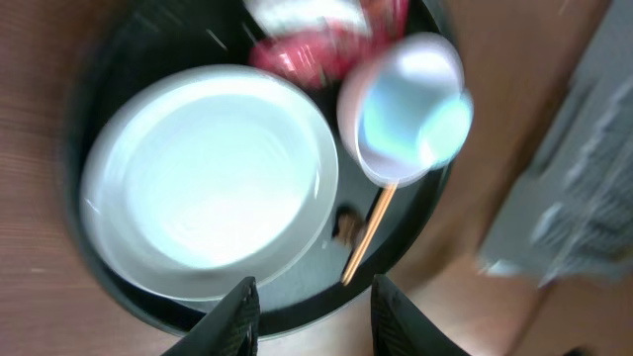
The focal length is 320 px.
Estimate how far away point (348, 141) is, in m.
0.272
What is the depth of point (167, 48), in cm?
20.0
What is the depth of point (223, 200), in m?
0.255
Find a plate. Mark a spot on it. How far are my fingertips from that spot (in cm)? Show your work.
Where the fingertips would meet: pixel (314, 292), depth ≈ 9.5 cm
Plate: pixel (210, 179), depth ≈ 24.2 cm
Ahead = object depth − fingertip depth = 24.2 − 9.5 = 14.7 cm
Right of the fingertips ≈ -8.0 cm
Down from the fingertips ≈ -3.3 cm
Straight-line distance = √(ahead² + right² + down²) = √(14.7² + (-8.0)² + (-3.3)²) = 17.1 cm
